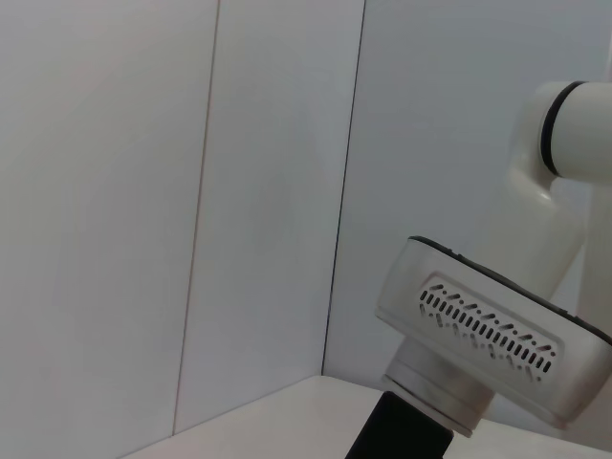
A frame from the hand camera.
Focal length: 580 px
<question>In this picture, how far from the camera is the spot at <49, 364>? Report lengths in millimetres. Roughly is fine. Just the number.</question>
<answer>528</answer>
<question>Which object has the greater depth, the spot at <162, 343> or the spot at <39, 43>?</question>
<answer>spot at <162, 343></answer>
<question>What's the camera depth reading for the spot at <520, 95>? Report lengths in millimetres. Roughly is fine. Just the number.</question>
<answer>867</answer>
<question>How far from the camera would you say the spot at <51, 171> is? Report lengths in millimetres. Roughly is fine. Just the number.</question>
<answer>501</answer>
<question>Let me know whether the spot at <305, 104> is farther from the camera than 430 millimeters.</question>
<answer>yes</answer>
